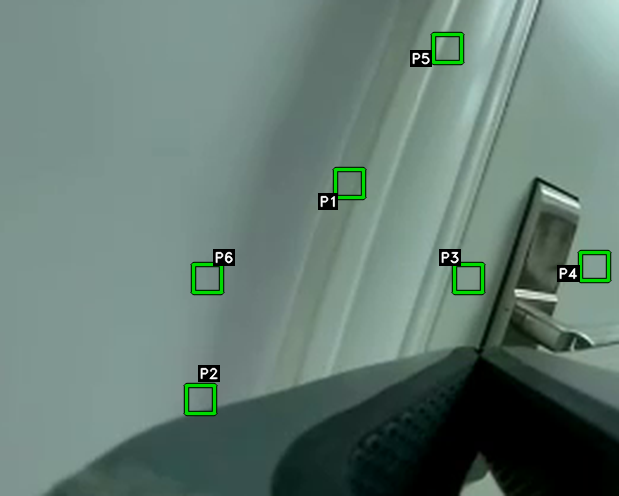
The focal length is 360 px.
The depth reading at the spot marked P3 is 27.3cm.
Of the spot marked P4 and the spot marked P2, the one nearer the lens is the spot marked P2.
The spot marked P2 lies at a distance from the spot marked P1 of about 16.4cm.
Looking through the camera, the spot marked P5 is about 19.3cm away.
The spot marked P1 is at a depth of 21.2cm.
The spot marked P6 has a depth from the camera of 21.9cm.
